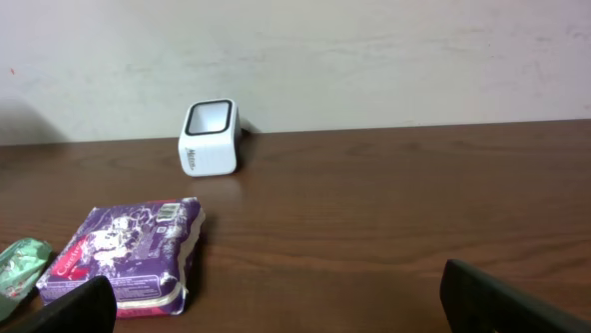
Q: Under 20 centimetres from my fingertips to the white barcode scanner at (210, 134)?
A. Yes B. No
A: B. No
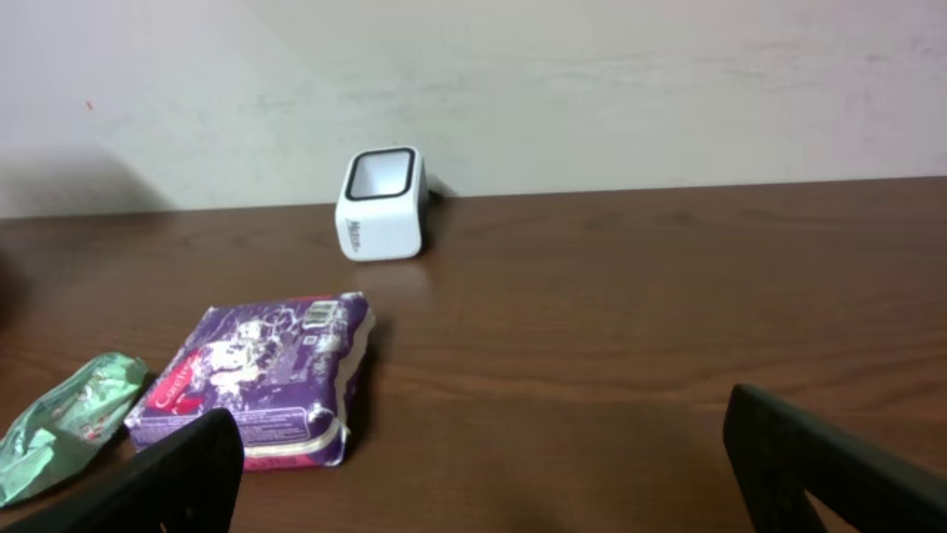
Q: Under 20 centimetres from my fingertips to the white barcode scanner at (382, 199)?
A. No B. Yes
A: A. No
